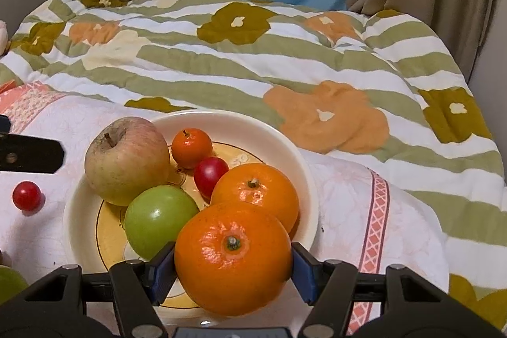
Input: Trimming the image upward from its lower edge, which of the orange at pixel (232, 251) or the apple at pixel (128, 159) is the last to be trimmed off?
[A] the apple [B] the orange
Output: A
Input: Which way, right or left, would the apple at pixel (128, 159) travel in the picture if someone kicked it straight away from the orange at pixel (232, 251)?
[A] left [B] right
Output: A
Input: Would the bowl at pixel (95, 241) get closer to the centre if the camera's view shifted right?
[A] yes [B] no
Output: B
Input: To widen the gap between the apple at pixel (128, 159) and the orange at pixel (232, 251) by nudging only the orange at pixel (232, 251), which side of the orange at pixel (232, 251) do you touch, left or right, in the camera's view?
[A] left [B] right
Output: A
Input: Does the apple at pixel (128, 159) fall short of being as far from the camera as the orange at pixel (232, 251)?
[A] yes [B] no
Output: B
